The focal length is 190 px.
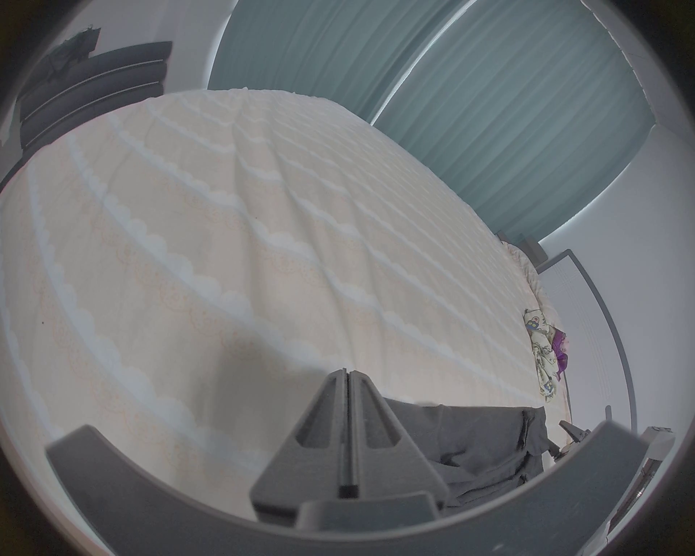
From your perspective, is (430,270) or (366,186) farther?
(366,186)

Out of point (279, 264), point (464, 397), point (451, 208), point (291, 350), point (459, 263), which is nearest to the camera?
point (291, 350)

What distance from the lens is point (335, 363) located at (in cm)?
13.2

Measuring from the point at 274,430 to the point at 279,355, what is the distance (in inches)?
1.92

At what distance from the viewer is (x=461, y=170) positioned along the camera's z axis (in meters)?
1.157

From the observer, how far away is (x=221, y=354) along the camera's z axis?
0.320 feet

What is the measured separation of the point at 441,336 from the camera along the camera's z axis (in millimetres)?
218

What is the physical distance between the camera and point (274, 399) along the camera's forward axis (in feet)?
0.330

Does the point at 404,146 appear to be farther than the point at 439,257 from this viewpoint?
Yes

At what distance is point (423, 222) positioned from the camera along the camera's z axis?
1.251 ft

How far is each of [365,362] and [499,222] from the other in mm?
1882

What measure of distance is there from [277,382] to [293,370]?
13mm

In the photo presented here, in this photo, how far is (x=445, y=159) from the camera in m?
1.141

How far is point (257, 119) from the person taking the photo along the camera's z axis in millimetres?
276

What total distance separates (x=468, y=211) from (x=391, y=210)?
0.879 meters

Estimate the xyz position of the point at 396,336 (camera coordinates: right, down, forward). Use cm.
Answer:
(5.0, 5.9, 18.0)

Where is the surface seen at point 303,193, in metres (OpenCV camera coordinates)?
(-0.054, -0.106, 0.220)

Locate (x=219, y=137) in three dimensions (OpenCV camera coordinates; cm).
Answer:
(-18.1, -20.0, 19.4)

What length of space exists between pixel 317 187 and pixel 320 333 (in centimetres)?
19.9

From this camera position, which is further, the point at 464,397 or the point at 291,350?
the point at 464,397

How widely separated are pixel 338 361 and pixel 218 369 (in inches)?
3.24

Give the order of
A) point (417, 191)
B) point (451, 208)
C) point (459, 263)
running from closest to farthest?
point (459, 263), point (417, 191), point (451, 208)

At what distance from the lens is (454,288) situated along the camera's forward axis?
0.304 meters
